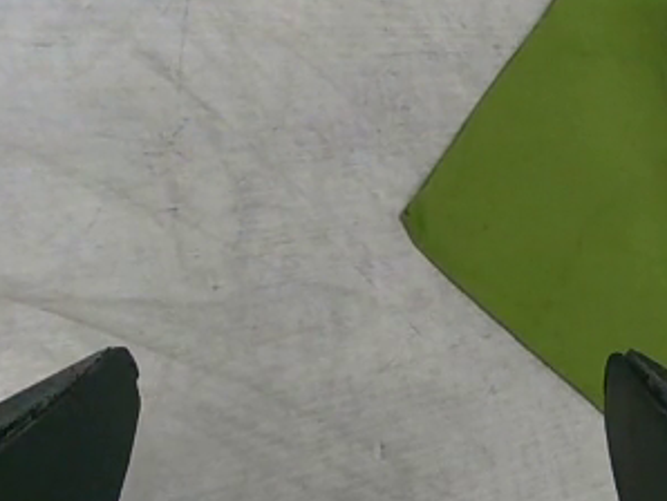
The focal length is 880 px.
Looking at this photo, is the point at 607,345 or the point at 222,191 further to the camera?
the point at 607,345

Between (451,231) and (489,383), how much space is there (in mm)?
54

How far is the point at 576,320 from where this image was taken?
1.032ft

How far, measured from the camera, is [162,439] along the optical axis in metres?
0.248

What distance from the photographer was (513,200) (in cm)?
31.8

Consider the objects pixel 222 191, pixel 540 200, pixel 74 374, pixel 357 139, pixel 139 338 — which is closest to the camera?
pixel 74 374

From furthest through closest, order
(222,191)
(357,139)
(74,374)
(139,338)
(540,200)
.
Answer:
1. (540,200)
2. (357,139)
3. (222,191)
4. (139,338)
5. (74,374)

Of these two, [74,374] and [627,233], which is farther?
[627,233]

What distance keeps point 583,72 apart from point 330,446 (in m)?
0.185

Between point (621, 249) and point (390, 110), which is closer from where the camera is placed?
point (390, 110)

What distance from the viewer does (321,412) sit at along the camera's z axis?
269 mm

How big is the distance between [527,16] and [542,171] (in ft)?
0.219

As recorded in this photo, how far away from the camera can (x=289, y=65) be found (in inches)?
11.72

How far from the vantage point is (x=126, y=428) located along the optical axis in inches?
5.80

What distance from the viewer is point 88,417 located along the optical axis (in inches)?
5.07

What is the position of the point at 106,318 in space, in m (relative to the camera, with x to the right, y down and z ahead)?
(-0.063, 0.019, 0.252)

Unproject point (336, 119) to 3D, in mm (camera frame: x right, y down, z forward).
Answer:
(2, -44, 299)

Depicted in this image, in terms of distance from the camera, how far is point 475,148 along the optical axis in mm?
317

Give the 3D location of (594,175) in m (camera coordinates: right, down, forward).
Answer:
(0.102, -0.029, 0.337)

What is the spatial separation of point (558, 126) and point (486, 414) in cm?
11.8

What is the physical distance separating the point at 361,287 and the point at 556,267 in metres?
0.079

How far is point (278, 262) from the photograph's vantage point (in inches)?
10.89

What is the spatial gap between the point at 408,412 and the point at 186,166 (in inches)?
4.08
